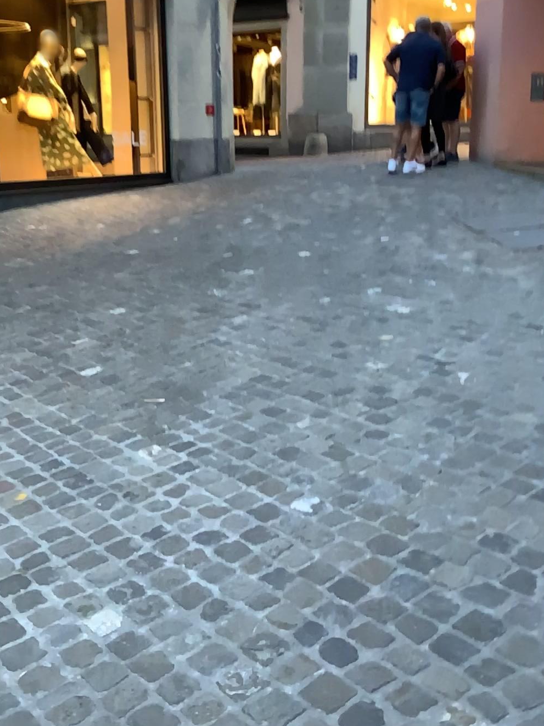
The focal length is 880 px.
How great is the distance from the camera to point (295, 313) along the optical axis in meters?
4.81

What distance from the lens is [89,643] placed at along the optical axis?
6.98 ft

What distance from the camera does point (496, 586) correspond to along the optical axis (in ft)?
7.27

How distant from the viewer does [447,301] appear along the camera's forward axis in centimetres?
474

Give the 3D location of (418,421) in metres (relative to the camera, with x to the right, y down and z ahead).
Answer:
(0.54, 0.21, 3.24)

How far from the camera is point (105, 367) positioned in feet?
13.8

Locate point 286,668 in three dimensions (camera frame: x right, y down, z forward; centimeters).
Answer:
(3, 67, 199)

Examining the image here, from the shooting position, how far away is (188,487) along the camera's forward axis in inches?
114

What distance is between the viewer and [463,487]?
107 inches

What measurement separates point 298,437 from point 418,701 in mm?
1426

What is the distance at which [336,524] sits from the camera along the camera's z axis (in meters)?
2.59

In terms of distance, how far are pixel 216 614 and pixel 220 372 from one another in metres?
1.88

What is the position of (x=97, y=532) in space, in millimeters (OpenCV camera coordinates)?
(-519, 501, 2653)

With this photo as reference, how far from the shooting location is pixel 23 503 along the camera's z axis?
2878 millimetres
